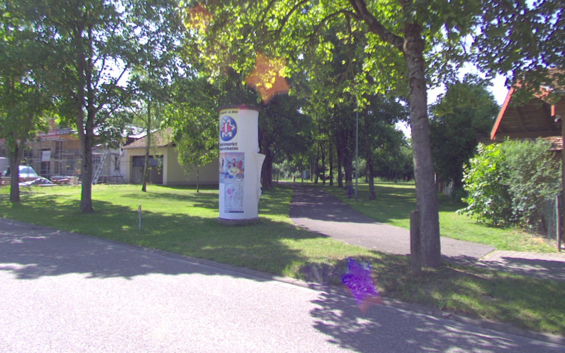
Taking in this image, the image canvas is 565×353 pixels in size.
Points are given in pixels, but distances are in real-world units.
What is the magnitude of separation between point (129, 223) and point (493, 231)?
10109 mm

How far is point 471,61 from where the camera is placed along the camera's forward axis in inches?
341

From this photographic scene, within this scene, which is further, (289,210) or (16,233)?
(289,210)

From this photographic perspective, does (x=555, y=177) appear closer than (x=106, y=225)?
Yes

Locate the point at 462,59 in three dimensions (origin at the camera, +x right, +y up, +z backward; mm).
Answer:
(3702, 2344, -8481)

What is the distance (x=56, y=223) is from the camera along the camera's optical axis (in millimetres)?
12321

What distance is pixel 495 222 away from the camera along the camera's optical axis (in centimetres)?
1189

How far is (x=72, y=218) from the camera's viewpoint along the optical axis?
13478mm

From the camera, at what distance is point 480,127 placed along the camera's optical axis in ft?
66.5

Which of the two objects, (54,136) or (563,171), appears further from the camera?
(54,136)

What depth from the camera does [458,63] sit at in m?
8.75

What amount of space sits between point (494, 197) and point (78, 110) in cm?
1342

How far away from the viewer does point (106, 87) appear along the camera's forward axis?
13171mm

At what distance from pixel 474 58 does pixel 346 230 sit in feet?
16.7

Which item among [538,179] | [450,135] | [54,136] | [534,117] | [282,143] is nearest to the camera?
[538,179]

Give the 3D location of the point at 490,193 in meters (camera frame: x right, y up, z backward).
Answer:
(5.75, -0.46, -11.60)

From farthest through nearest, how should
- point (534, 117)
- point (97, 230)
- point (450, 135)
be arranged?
point (450, 135), point (534, 117), point (97, 230)

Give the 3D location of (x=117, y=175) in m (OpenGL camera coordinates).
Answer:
(-15.61, 0.10, -37.78)

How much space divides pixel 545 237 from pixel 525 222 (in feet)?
2.12

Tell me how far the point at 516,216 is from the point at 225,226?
26.2ft

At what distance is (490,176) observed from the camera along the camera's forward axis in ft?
38.2

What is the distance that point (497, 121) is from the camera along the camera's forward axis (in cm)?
1405

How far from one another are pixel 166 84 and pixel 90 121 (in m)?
3.56
